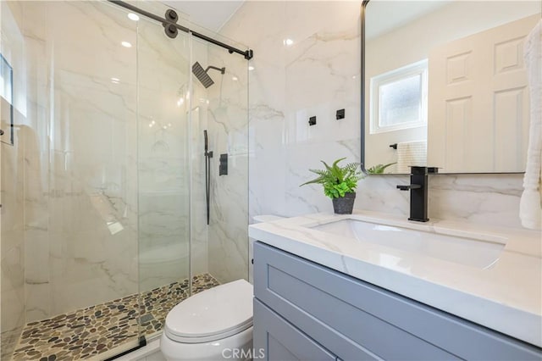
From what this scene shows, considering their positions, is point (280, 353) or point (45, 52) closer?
point (280, 353)

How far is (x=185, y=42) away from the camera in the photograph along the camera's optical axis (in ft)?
5.66

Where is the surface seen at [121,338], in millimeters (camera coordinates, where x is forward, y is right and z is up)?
(1432, -936, -989)

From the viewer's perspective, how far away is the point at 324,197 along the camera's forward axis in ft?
4.33

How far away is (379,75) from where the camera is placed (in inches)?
43.6

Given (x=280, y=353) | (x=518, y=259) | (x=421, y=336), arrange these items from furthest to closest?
1. (x=280, y=353)
2. (x=518, y=259)
3. (x=421, y=336)

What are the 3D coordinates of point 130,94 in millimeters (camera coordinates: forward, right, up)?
(1967, -1206, 740)

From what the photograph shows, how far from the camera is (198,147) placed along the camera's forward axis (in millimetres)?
2197

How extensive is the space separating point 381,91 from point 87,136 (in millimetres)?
2116

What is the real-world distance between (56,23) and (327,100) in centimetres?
207

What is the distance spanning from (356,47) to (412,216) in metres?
0.88

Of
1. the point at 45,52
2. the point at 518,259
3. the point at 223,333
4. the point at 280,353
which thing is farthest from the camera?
the point at 45,52

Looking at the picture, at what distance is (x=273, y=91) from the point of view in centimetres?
165

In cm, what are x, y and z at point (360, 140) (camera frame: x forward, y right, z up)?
(117, 46, 21)

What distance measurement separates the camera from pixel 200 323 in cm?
102

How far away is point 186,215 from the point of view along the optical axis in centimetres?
186

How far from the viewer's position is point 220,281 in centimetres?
219

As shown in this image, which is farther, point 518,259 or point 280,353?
point 280,353

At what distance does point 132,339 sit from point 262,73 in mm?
1983

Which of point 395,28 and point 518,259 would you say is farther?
point 395,28

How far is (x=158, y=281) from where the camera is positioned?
172cm

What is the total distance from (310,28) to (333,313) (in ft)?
4.98

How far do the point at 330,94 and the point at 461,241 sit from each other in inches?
36.4
